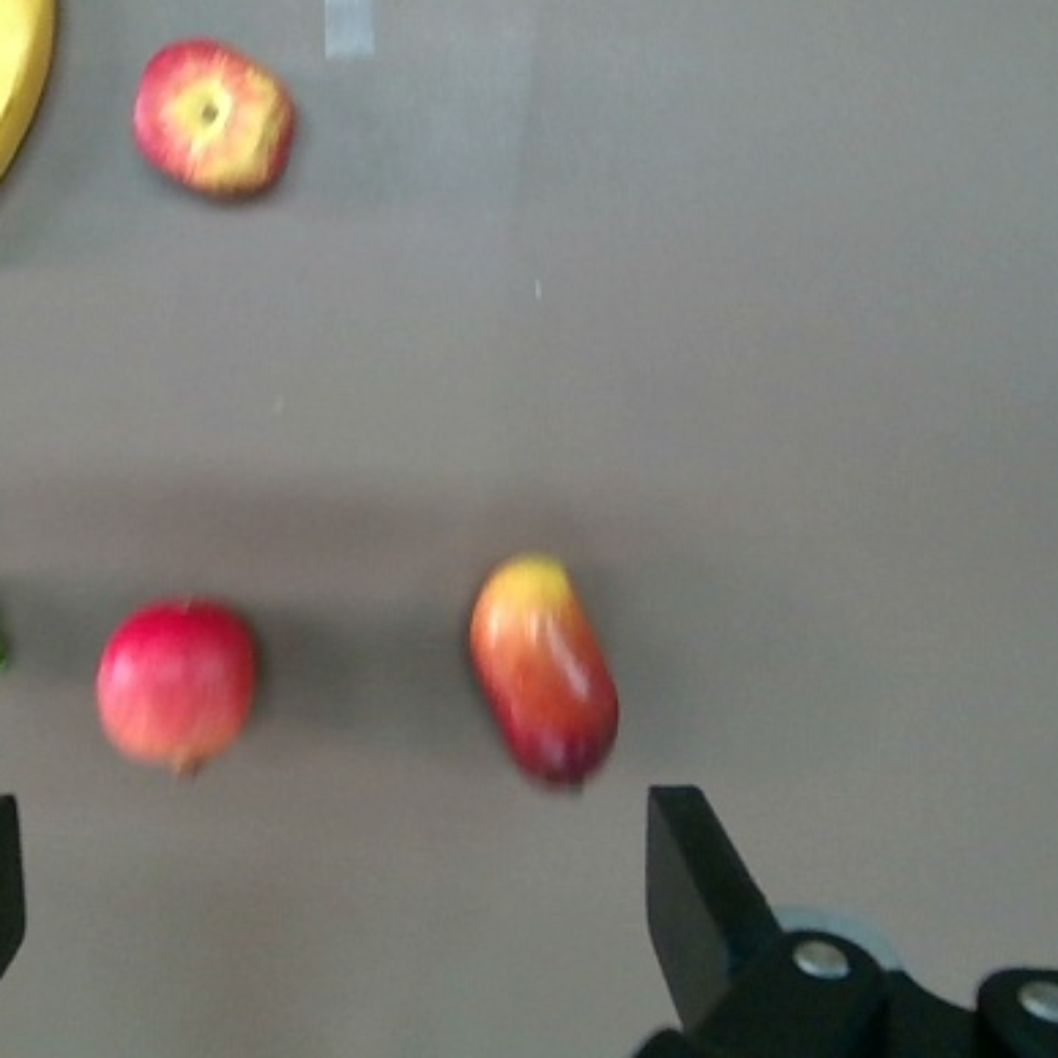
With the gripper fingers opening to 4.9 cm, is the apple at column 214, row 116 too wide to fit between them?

yes

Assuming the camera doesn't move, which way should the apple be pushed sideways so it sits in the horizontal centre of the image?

right

